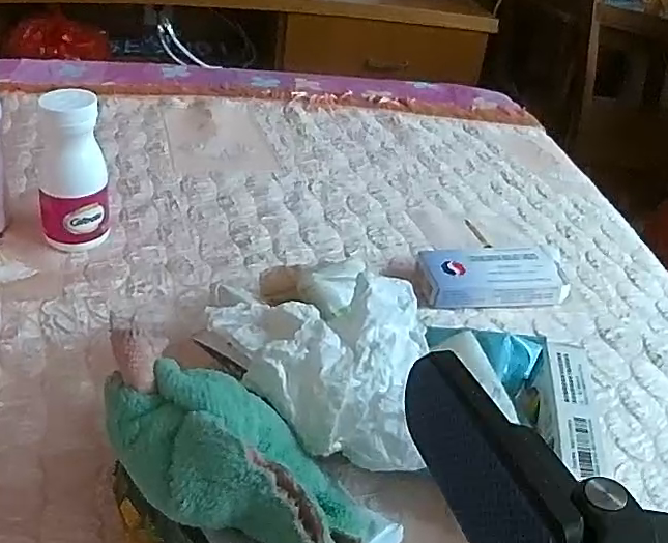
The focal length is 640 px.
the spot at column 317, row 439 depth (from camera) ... 25.5 cm
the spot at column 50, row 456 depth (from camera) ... 26.8 cm
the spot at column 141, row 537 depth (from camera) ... 23.3 cm
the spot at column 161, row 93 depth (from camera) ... 64.4 cm
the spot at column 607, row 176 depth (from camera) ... 151.8 cm
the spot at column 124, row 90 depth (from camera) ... 63.7 cm
